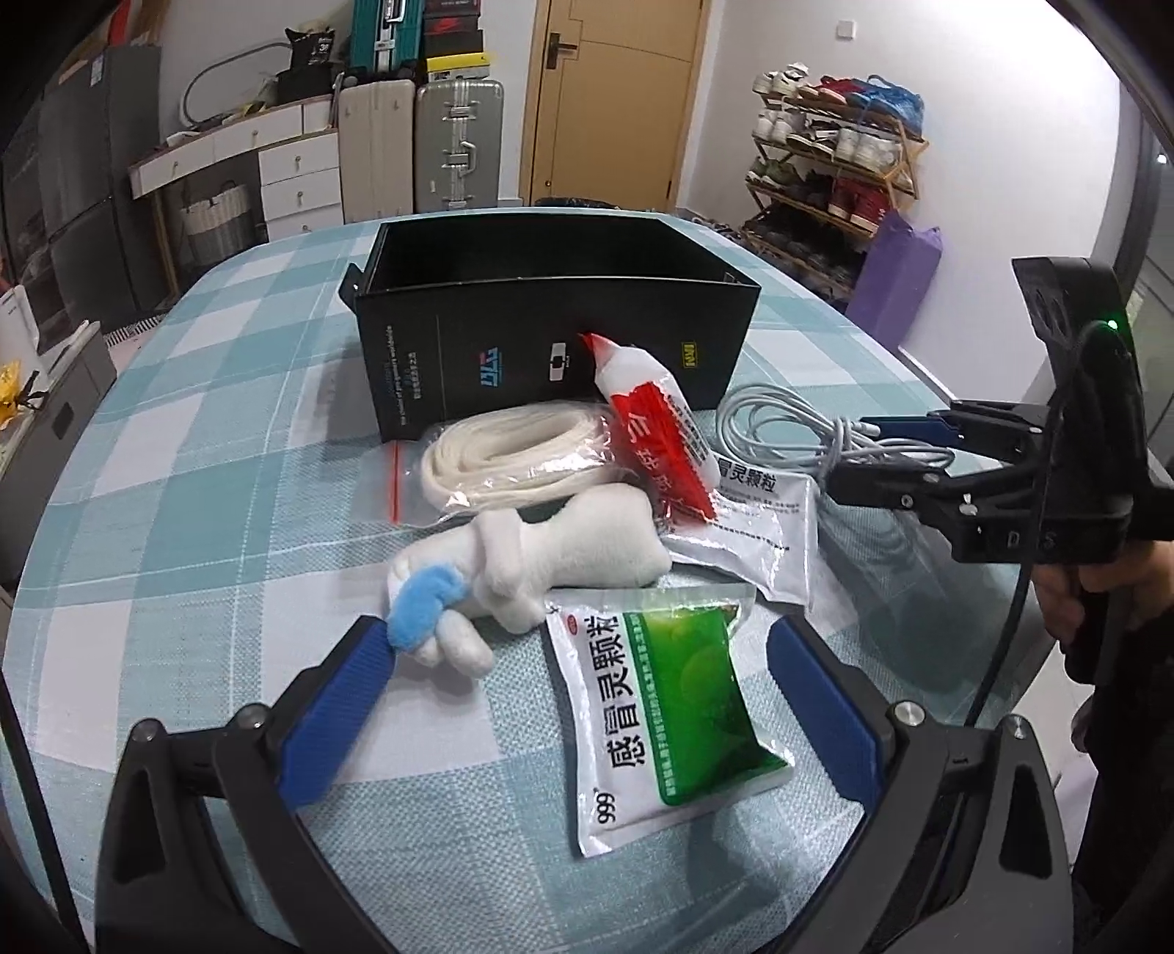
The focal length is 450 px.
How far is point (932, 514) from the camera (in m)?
0.133
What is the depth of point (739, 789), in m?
0.108
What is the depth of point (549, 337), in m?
0.175
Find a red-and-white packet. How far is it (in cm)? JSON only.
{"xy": [637, 385], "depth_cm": 14.4}
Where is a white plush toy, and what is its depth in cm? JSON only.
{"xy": [601, 541], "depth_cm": 13.9}
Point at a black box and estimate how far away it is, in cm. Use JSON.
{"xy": [475, 310], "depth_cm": 15.5}
